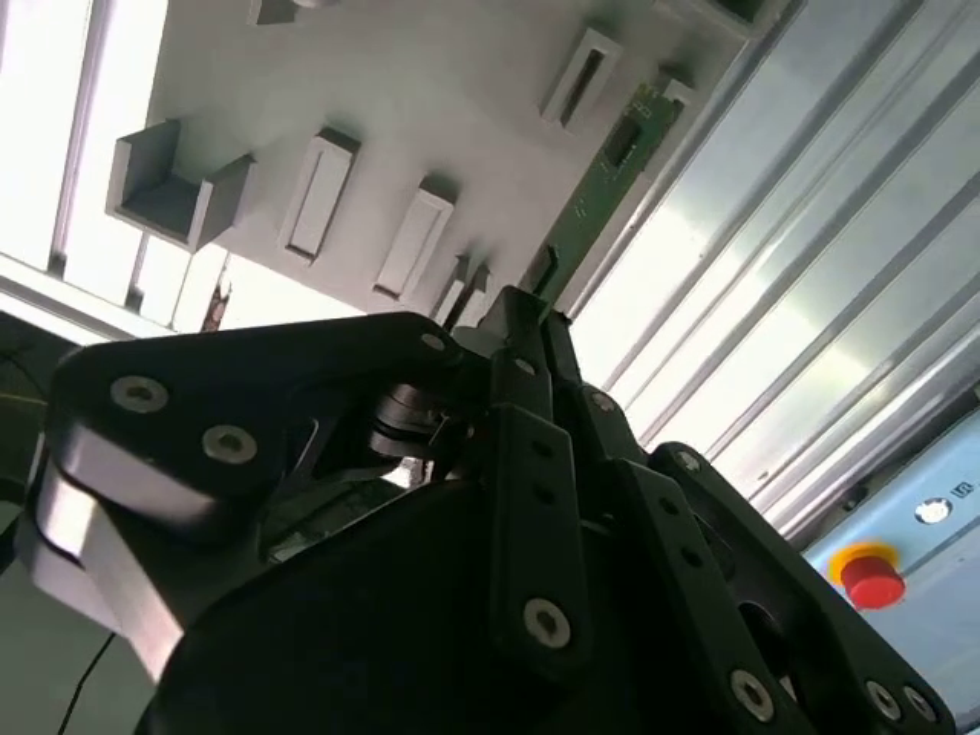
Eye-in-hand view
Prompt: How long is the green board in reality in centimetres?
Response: ~6.1 cm

